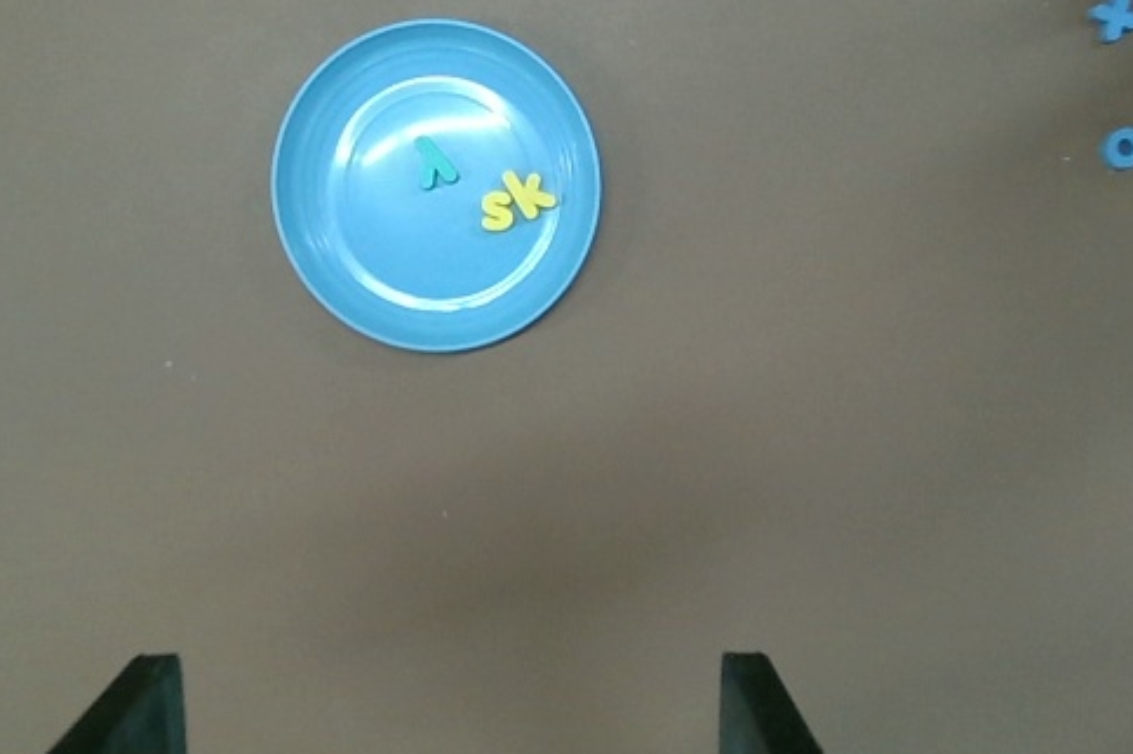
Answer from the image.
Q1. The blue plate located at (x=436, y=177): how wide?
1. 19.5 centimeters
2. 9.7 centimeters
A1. 1

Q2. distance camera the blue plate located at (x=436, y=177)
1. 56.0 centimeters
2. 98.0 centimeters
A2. 1

